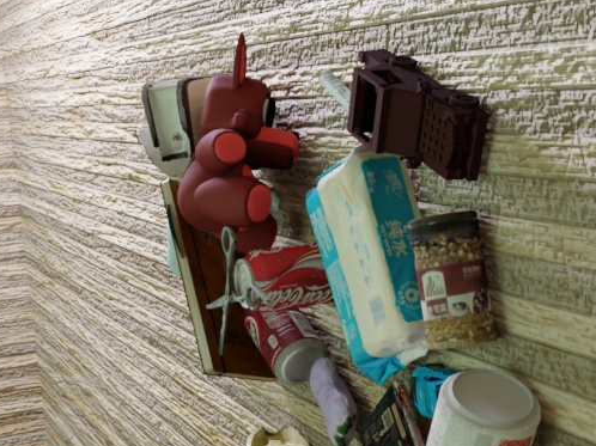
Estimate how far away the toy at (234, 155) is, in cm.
117.6
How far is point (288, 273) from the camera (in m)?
1.093
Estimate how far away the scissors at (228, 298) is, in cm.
111.0
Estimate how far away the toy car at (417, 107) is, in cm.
90.6
